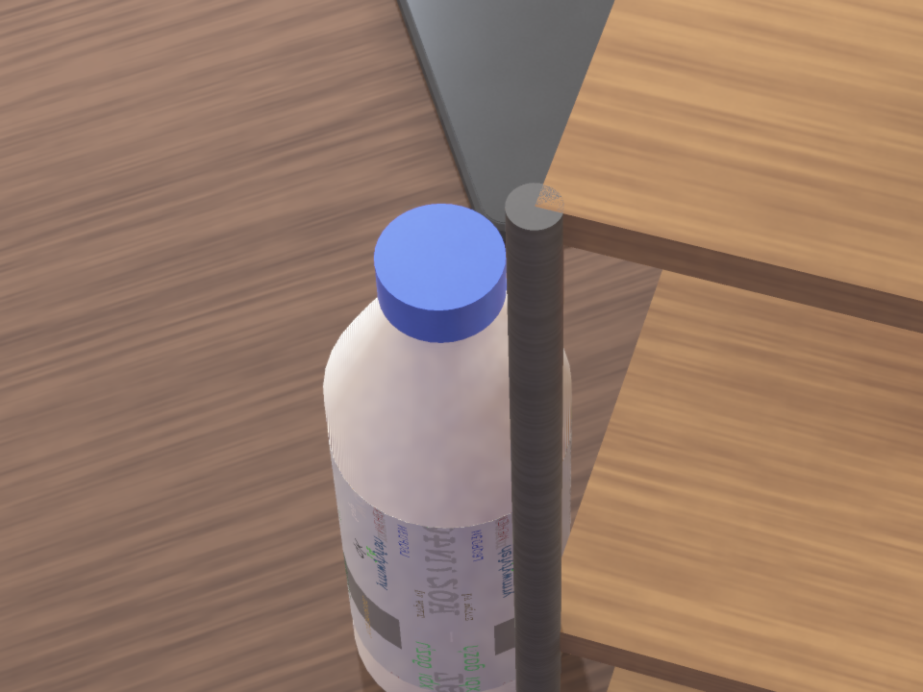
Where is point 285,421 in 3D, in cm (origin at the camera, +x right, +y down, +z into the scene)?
(-5.2, 2.2, 78.4)

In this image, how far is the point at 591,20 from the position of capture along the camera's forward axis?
33.75 inches

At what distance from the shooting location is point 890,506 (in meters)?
0.578

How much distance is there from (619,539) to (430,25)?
321 mm

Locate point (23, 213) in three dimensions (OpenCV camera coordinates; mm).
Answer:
(-138, -42, 830)

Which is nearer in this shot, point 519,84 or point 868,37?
point 868,37

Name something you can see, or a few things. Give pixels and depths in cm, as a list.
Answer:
- bottle (431,457): 62.3 cm

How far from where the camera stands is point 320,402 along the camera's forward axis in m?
0.787

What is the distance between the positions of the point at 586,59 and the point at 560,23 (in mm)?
17

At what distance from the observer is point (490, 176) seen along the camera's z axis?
0.823m

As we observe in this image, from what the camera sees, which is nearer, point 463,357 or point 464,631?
point 463,357

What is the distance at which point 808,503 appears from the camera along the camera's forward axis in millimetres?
580

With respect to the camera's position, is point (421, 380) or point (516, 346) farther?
point (421, 380)

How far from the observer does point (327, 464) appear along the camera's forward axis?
0.775 metres

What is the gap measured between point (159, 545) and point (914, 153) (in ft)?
1.203

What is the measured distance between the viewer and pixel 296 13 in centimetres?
87.3

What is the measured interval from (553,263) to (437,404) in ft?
0.560

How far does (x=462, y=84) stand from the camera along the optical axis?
2.769ft
